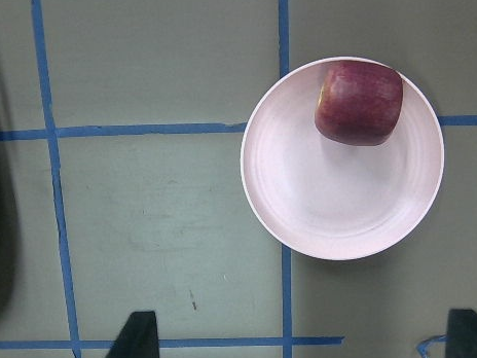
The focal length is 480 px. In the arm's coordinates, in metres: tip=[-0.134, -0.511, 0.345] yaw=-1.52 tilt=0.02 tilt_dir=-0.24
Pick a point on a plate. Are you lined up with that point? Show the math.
Plate: at (334, 200)
Spot straight below the gripper: (283, 183)
Gap right in the picture ≈ 0.053 m
Gap up in the picture ≈ -0.019 m
Picture right, in the arm's axes = (cos(yaw), sin(yaw)) = (cos(-1.52), sin(-1.52)) = (0.051, -0.999)
Picture up, in the arm's axes = (-sin(yaw), cos(yaw)) = (0.999, 0.051)
Move = gap right × picture right + gap up × picture up = 0.053 × (0.051, -0.999) + (-0.019) × (0.999, 0.051) = (-0.016, -0.054) m
Goal = tip + move = (-0.134, -0.511) + (-0.016, -0.054) = (-0.150, -0.565) m
Distance to move = √((-0.016)² + (-0.054)²) = 0.056 m
Lined up (within 0.02 m)? 0.056 ≥ 0.02, so no
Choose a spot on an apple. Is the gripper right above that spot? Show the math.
Apple: at (359, 104)
Spot straight below the gripper: (283, 183)
Gap right in the picture ≈ 0.063 m
Gap up in the picture ≈ 0.076 m
Picture right, in the arm's axes = (cos(yaw), sin(yaw)) = (cos(-1.52), sin(-1.52)) = (0.051, -0.999)
Picture up, in the arm's axes = (-sin(yaw), cos(yaw)) = (0.999, 0.051)
Move = gap right × picture right + gap up × picture up = 0.063 × (0.051, -0.999) + 0.076 × (0.999, 0.051) = (0.079, -0.059) m
Goal = tip + move = (-0.134, -0.511) + (0.079, -0.059) = (-0.055, -0.570) m
Distance to move = √(0.079² + (-0.059)²) = 0.099 m
Lined up (within 0.02 m)? 0.099 ≥ 0.02, so no
